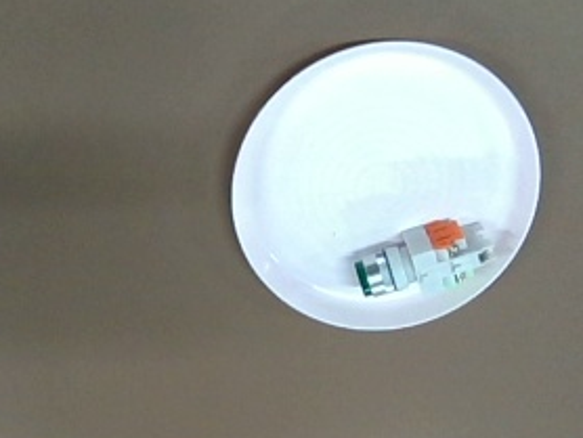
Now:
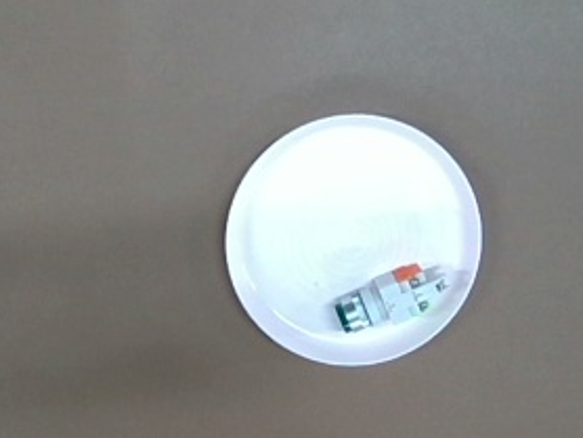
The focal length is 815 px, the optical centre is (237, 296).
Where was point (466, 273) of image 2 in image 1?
[510, 236]
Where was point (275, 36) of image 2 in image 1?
out of view
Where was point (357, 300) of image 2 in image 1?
[383, 262]
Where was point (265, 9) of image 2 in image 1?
out of view
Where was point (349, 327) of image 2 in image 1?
[369, 291]
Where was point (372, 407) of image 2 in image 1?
[380, 366]
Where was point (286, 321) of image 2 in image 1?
[293, 275]
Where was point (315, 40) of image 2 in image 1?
out of view
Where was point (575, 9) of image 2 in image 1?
out of view
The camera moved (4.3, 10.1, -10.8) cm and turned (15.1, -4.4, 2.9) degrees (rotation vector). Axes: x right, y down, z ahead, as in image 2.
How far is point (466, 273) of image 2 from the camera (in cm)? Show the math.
In image 1: (510, 236)
Lens distortion: small
Corrected for the turn = (510, 236) rotated by (-15.1, 4.4, -2.9) degrees = (588, 438)
Shift in y = 438 - 273 = 165 px
Pixels from centre = 438 - 296 = 142 px
Depth = (focal length * move down - pixels from centre * move ahead) / shift = (815 * 10.1 - 142 * (-10.8)) / 165 = (8231.5 - (-1533.6)) / 165 = 9765.1 / 165 = 59.2 cm
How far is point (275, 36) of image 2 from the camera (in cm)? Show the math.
In image 1: out of view, so can't triangulate
Depth ~ 57.9 cm
